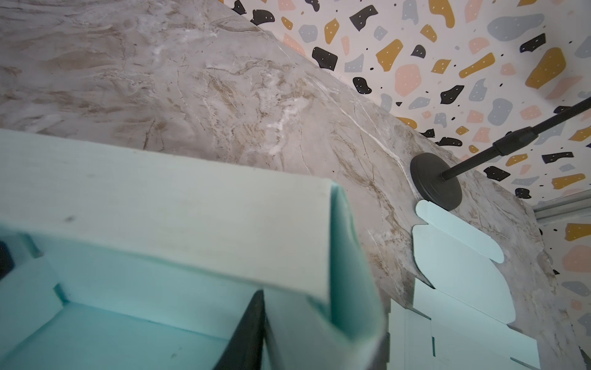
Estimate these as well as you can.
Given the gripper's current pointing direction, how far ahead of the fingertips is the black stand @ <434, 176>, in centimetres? The approach-axis offset between the TCP and the black stand @ <434, 176> is 28.9 cm.
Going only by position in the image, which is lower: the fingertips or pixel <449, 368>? In the image, pixel <449, 368> appears lower than the fingertips.
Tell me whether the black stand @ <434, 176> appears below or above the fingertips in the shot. In the shot, the black stand @ <434, 176> is above the fingertips.
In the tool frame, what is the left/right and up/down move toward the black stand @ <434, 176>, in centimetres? To center the black stand @ <434, 176> on the tool axis, the gripper moves 27.4 cm to the right and 7.9 cm down.
